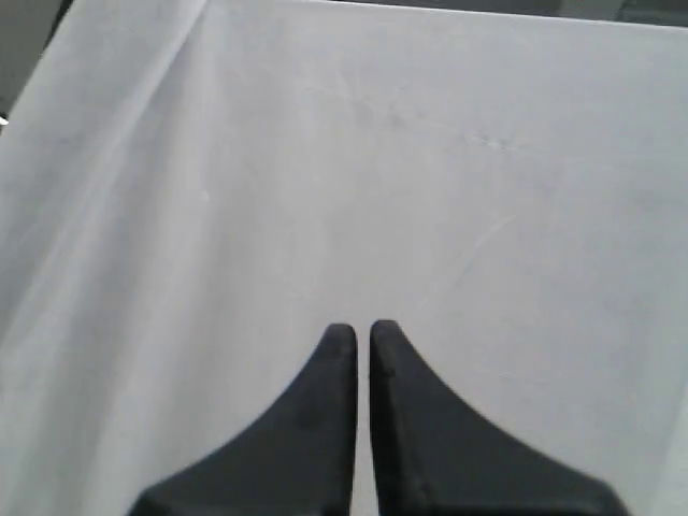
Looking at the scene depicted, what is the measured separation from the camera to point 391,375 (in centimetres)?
9.2

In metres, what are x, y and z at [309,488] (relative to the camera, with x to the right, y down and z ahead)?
(-0.004, 0.027, 0.056)

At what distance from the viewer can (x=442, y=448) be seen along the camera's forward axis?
0.220ft

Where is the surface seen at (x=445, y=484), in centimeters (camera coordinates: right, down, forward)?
(1.1, 2.7, 5.8)

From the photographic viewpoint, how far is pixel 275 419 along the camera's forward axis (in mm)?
79

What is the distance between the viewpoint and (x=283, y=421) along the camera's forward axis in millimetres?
77

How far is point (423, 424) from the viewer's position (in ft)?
0.245

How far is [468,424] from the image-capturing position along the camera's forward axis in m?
0.078

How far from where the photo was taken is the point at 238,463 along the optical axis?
0.065 m

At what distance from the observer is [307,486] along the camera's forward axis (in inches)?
2.23

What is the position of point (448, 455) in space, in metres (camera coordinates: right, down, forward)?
(0.013, 0.027, 0.065)

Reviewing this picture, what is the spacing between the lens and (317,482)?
58 mm
